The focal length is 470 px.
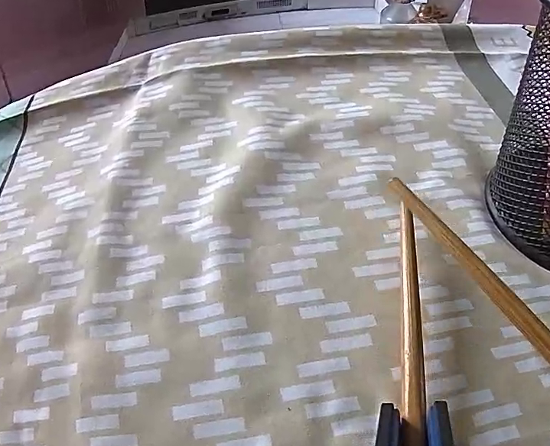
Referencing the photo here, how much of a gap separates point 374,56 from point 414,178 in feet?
0.379

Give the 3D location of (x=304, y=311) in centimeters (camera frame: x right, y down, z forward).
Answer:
(1.0, 2.9, 15.5)

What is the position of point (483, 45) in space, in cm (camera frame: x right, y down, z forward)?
(13.3, -12.7, 28.5)

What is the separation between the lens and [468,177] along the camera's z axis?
196 millimetres

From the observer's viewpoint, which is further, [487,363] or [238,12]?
[238,12]

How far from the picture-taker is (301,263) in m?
0.170

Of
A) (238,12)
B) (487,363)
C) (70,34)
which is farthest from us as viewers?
(238,12)

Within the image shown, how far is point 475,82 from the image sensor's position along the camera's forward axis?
259 mm

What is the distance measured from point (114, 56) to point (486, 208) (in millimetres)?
2147

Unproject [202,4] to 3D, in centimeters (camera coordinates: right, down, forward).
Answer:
(-42.9, -110.4, 220.6)

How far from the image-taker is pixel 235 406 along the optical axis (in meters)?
0.134

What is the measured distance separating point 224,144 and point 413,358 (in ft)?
0.459

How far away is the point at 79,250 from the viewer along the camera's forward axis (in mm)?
186

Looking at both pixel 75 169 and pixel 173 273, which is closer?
pixel 173 273

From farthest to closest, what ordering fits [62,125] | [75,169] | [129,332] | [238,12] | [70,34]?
[238,12], [70,34], [62,125], [75,169], [129,332]

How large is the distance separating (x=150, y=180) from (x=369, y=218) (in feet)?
0.332

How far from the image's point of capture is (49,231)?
0.196 m

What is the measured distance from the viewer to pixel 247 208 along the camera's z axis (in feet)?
0.626

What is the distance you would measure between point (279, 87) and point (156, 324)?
15.5 centimetres

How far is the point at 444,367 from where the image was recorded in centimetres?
13.5

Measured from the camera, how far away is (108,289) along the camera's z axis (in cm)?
17.0

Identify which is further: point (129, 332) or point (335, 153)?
point (335, 153)

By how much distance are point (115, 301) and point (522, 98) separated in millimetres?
164
